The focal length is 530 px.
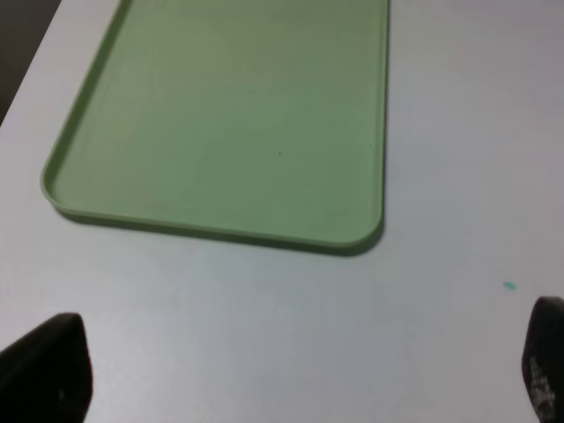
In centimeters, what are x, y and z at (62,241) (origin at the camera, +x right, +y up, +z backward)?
(-16.3, -2.4, -40.1)

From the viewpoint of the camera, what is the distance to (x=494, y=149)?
1.538ft

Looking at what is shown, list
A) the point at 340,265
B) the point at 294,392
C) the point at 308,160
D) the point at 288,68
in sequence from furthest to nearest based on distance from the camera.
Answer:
the point at 288,68 > the point at 308,160 > the point at 340,265 > the point at 294,392

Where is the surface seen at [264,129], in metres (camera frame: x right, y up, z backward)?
(-0.014, 0.070, -0.470)

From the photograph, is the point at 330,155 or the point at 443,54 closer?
the point at 330,155

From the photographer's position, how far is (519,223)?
0.427m

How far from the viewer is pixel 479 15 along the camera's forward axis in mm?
575

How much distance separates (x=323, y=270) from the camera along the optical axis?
39.6cm

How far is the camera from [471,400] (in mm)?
348

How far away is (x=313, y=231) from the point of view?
0.412 m

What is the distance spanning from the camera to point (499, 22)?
0.569 m

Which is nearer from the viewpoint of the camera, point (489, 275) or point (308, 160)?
point (489, 275)

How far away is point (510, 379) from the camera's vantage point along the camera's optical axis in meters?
0.356

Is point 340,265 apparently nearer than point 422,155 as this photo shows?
Yes

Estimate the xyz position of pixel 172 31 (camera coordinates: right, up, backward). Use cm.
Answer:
(-10.8, 17.8, -53.8)

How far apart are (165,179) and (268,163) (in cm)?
8.5

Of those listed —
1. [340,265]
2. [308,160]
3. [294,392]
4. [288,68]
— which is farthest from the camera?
[288,68]

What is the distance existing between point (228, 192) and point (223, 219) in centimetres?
2.6

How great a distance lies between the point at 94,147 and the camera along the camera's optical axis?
45.1 cm

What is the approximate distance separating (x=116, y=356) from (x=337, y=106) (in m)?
0.282

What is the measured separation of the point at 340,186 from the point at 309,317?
0.383 feet

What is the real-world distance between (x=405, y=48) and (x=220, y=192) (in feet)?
0.827

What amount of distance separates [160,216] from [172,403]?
0.141 m
